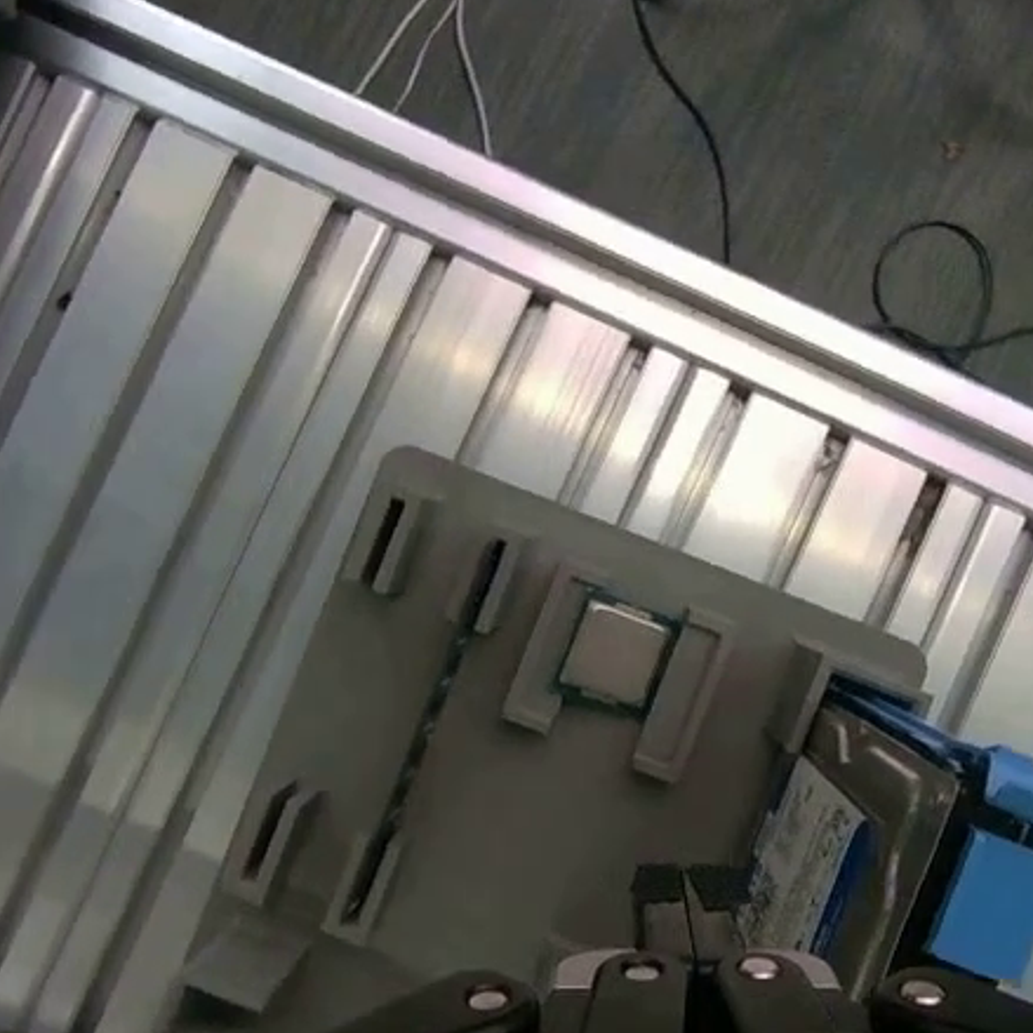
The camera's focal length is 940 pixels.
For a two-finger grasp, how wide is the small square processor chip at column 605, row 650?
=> About 3.3 cm
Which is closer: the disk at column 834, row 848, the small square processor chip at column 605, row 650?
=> The disk
